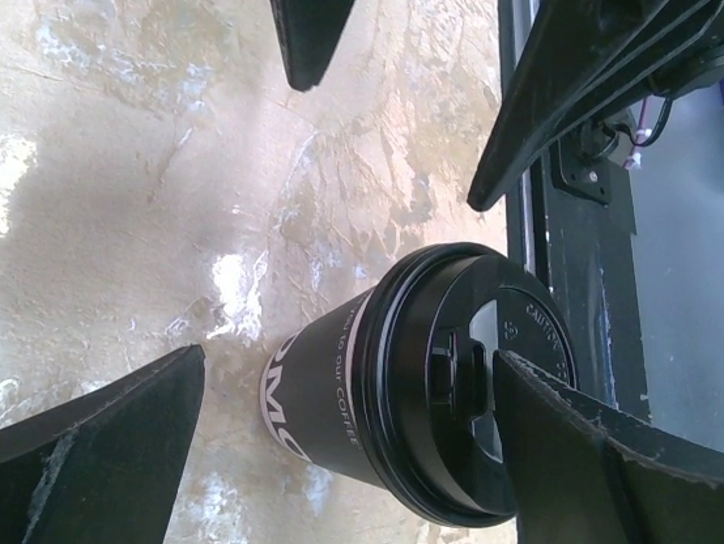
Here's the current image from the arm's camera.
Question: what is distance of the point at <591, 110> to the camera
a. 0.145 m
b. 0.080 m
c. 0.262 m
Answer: a

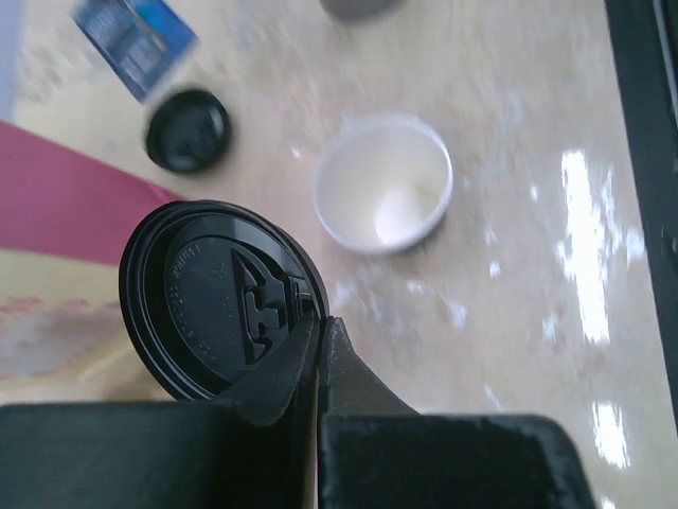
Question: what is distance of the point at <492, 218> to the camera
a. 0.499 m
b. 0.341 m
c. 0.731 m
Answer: b

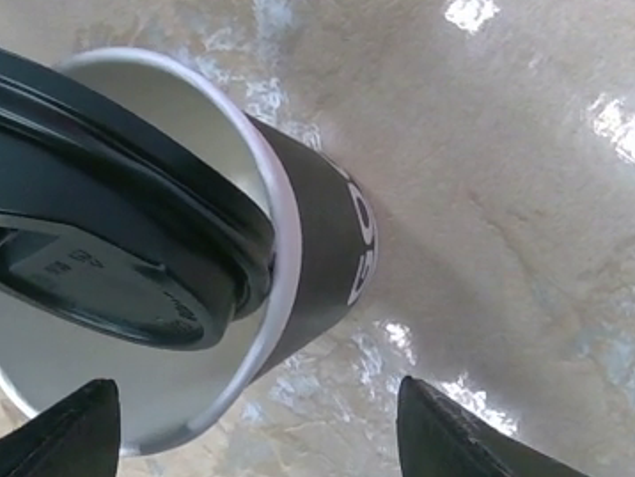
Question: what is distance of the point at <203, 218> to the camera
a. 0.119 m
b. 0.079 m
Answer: a

